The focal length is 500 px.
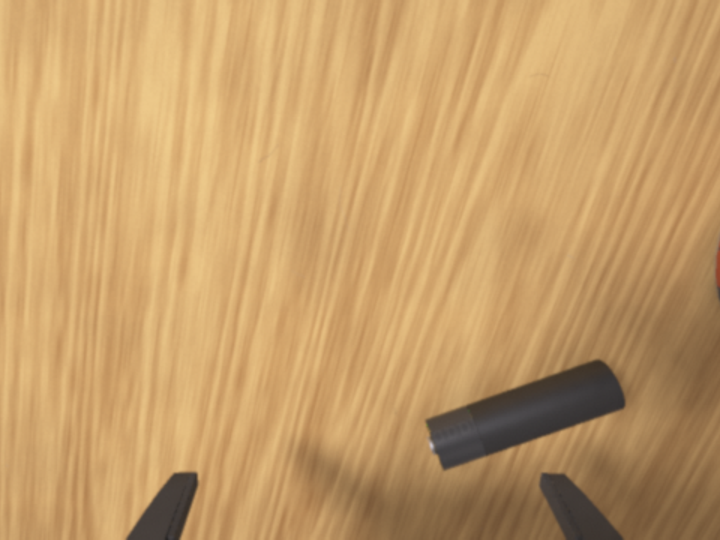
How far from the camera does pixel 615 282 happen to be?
177mm

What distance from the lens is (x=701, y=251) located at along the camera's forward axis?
17.7 centimetres

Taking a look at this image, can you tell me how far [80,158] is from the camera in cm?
14.4

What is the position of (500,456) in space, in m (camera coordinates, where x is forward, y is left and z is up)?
(0.196, -0.054, -0.072)

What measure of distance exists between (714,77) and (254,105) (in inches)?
5.48

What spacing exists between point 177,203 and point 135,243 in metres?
0.019

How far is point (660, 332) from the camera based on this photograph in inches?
7.31

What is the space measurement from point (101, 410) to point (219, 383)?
42mm

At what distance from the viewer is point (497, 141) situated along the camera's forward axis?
0.513 feet

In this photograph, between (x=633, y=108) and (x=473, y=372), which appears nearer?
(x=633, y=108)

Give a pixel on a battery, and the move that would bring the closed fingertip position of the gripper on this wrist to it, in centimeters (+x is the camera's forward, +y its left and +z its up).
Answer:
[524,413], offset (3.9, -5.2, 0.6)

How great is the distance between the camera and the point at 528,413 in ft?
0.561

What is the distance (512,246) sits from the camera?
0.168 metres

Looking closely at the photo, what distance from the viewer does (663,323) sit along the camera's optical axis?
185 millimetres

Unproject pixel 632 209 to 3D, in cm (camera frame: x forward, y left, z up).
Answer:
(16.9, -8.9, 2.0)

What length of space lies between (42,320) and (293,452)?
9.7 centimetres
